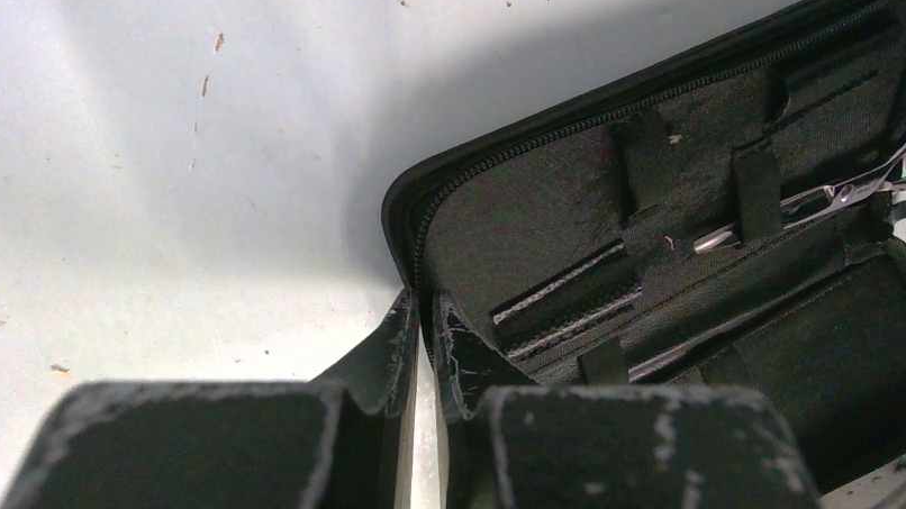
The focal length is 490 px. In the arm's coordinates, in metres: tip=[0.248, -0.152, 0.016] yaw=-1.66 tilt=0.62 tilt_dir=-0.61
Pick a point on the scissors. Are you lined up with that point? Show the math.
Scissors: pixel (831, 197)
Going straight down, the gripper lands at: (423, 296)
Error right in the image: about 0.171 m
Error up in the image: about 0.018 m
Image right, in the arm's axes = (cos(yaw), sin(yaw)) = (cos(-1.66), sin(-1.66)) = (-0.089, -0.996)
Image up, in the arm's axes = (-sin(yaw), cos(yaw)) = (0.996, -0.089)
Move = error right * image right + error up * image up = 0.171 * (-0.089, -0.996) + 0.018 * (0.996, -0.089) = (0.003, -0.172) m
Target = tip + move = (0.248, -0.152) + (0.003, -0.172) = (0.251, -0.324) m
Length of the move = sqrt(0.003^2 + (-0.172)^2) = 0.172 m
Lined up (within 0.02 m)? 0.172 >= 0.02, so no
